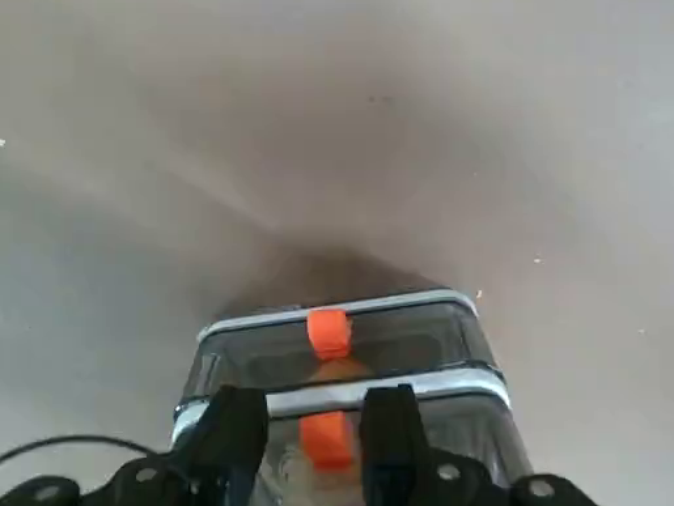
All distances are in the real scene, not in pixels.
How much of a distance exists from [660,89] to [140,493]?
0.673ft

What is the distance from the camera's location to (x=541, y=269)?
0.224 meters

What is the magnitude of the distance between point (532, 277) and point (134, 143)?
176 millimetres

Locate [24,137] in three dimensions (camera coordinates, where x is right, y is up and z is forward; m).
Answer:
(-0.116, 0.043, 0.189)

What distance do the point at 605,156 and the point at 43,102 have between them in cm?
21.1

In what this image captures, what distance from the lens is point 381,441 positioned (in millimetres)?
113

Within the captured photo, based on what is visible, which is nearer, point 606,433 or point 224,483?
point 224,483

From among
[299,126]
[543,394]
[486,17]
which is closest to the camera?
[486,17]

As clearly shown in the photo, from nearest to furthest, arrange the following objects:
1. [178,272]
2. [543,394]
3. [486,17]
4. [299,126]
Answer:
[486,17] < [299,126] < [178,272] < [543,394]

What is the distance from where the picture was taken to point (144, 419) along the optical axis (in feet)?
0.903

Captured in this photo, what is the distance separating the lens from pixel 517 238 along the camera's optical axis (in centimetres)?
21.5

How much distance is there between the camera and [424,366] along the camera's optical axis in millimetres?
193

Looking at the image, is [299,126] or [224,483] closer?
[224,483]

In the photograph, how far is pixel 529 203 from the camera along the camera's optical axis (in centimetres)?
20.6

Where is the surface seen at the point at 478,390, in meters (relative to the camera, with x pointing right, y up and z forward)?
(0.051, -0.050, 0.182)

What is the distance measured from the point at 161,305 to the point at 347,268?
0.087m

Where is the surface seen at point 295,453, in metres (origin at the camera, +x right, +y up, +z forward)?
(-0.014, -0.069, 0.176)

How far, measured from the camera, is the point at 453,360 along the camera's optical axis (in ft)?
0.634

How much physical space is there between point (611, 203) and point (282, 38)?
0.146m

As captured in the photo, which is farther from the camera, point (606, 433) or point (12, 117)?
point (606, 433)

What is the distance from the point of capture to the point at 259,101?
7.16 inches

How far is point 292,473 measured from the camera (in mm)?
170

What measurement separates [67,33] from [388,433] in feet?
0.532
